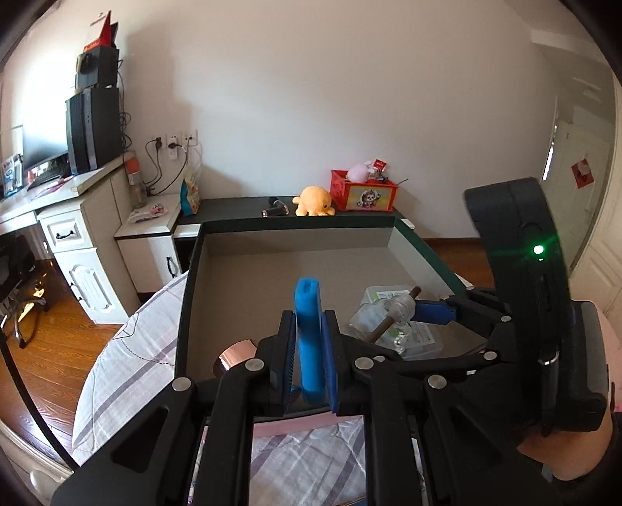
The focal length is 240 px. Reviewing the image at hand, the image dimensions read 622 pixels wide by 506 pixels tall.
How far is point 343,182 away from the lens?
115.6 cm

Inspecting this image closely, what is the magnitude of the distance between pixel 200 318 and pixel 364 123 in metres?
1.339

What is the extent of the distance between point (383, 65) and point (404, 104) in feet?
0.927

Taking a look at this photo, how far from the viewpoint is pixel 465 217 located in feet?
5.877

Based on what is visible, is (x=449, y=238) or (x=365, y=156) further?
(x=449, y=238)

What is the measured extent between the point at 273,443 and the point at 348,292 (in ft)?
0.620

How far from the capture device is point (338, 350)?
0.284 ft

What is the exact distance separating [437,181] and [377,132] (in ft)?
2.123

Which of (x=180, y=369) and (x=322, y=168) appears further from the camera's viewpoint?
(x=322, y=168)

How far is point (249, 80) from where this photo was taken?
0.923 meters

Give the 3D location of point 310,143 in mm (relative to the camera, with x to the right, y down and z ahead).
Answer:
(27, -607, 1192)

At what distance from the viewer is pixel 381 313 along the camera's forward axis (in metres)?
0.176

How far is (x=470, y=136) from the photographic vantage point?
1.337 metres

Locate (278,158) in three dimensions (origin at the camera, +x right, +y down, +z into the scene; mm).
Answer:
(-142, -522, 1200)

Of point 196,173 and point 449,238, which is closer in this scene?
point 196,173

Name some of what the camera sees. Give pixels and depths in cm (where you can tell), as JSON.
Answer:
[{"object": "glass bottle", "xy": [383, 312]}, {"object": "copper-coloured tin", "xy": [233, 356], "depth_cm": 15.7}, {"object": "orange plush toy", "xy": [315, 200], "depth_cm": 107.2}, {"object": "flat blue plastic case", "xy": [307, 331], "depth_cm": 11.4}, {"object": "red box", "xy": [363, 191], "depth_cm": 119.0}, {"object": "big shallow box", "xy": [295, 228], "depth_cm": 31.7}]

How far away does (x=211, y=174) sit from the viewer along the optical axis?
3.802ft

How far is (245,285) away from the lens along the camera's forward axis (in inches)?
10.76
